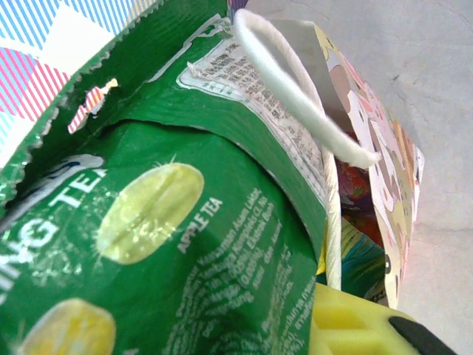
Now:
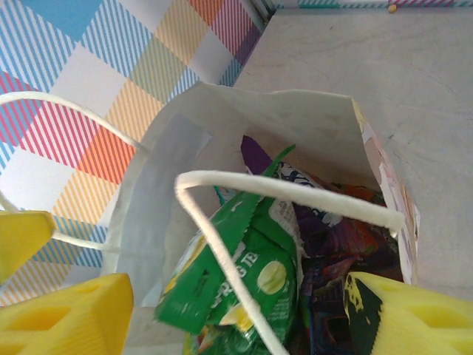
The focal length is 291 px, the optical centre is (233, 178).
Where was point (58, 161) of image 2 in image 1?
hidden
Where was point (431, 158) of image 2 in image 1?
[439, 98]
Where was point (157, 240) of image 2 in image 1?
hidden
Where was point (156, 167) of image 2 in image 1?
hidden
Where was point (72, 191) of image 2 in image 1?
hidden
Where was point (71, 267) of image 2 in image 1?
hidden
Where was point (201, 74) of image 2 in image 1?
hidden
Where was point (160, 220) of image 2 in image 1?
hidden
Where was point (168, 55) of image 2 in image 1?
hidden
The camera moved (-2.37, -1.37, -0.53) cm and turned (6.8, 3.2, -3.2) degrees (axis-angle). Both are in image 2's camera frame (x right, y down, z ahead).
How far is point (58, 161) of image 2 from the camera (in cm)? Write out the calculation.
Same point in image 1: hidden, so can't triangulate
Depth ≈ 45.9 cm
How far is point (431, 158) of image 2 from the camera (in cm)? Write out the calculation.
Same point in image 1: (439, 98)
Lens distortion: small
With the camera's turn undone = (439, 98) rotated by (-6.8, -3.2, 3.2) degrees = (414, 147)
Disparity in x = 414 - 431 = -17 px
Pixels from centre = 414 - 233 = 181 px
Depth = (focal length × move right - pixels from centre × move ahead) / disparity = (291 × (-2.37) - 181 × (-0.53)) / (-17) = (-689.67 - (-95.93)) / (-17) = -593.74 / (-17) = 34.9 cm
